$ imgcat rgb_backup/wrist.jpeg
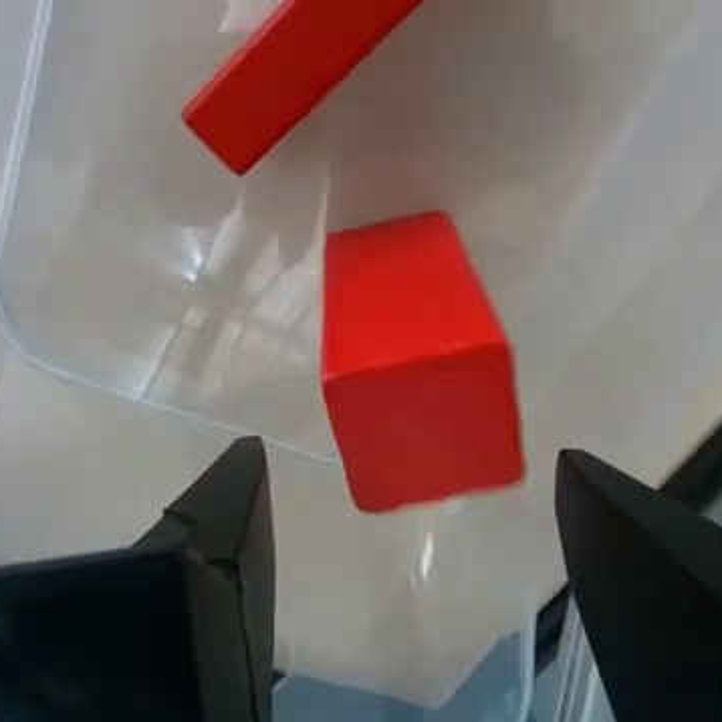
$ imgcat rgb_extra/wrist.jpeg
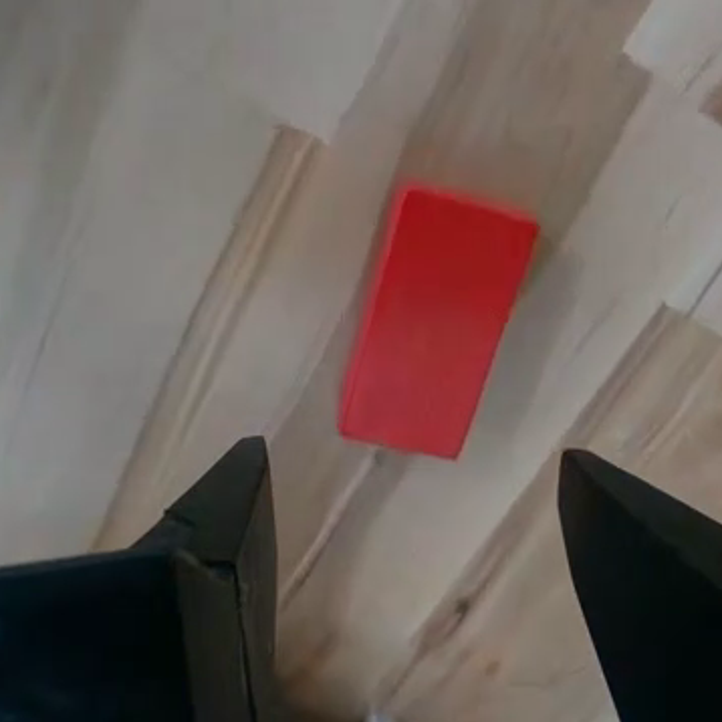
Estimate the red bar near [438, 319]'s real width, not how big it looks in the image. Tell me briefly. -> Best guess: 0.031m.
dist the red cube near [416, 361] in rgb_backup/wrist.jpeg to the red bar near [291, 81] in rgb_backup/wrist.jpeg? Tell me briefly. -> 0.054m
